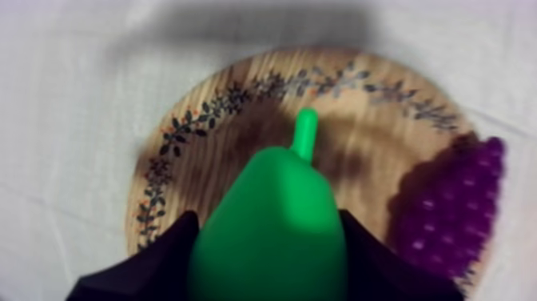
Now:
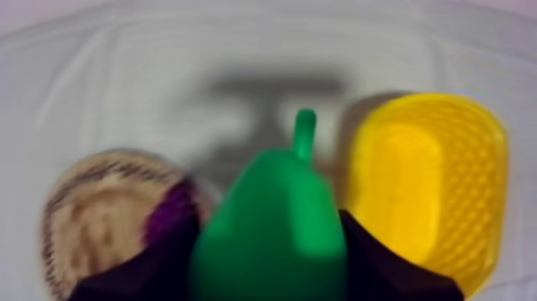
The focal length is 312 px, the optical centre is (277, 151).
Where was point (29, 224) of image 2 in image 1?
[113, 157]
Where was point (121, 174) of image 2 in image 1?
[370, 98]
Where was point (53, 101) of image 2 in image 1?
out of view
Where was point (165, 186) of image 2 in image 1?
[443, 136]
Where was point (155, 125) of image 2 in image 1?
[431, 37]
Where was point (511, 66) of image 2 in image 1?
out of view
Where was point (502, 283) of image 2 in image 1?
out of view
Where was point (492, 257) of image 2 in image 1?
out of view
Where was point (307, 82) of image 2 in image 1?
out of view
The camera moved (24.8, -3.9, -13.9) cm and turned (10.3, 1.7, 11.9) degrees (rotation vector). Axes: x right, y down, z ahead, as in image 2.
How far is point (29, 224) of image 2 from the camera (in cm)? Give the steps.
Match in image 1: (113, 157)
Lens distortion: too large to triangulate
Depth ≈ 35.5 cm
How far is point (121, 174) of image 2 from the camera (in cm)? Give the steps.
Match in image 1: (370, 98)
Lens distortion: too large to triangulate
Depth ≈ 35.2 cm
